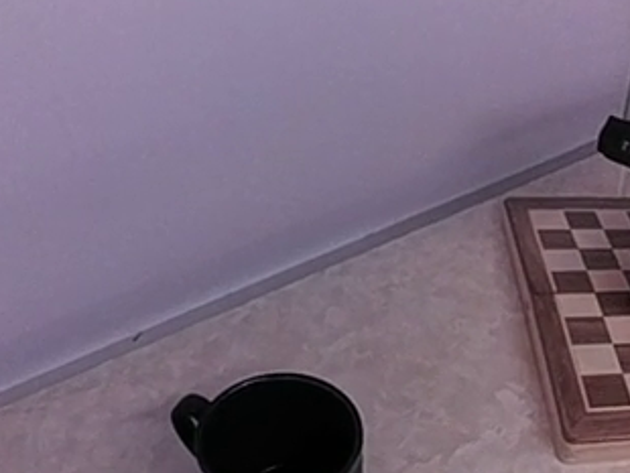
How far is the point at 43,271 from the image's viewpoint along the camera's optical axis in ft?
1.72

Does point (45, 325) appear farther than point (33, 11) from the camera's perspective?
Yes

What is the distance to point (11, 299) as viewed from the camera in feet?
1.70

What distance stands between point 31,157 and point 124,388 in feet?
0.59

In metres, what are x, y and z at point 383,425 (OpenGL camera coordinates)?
(0.045, -0.128, -0.473)

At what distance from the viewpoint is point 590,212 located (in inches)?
24.57

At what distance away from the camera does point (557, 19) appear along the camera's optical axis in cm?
68.6

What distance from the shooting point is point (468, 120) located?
689 mm

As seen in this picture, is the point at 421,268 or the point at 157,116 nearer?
the point at 157,116

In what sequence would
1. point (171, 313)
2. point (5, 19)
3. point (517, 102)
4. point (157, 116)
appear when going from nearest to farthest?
point (5, 19) < point (157, 116) < point (171, 313) < point (517, 102)

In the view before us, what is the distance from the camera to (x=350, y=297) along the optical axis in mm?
586

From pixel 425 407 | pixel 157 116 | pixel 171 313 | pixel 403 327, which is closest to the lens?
pixel 425 407

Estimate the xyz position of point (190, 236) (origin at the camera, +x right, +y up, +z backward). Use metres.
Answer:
(-0.102, 0.000, -0.582)

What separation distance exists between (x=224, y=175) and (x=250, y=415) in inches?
9.02

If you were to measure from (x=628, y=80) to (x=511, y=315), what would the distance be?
0.42m

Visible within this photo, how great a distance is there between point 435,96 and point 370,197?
11.2 cm

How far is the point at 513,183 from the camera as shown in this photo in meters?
0.74

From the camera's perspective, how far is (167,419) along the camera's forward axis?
1.608 ft

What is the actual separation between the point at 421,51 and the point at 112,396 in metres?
0.39

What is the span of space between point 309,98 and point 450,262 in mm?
186

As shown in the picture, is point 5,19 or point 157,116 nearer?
point 5,19

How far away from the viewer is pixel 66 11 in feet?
1.46

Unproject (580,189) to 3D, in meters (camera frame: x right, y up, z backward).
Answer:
(0.271, 0.049, -0.700)
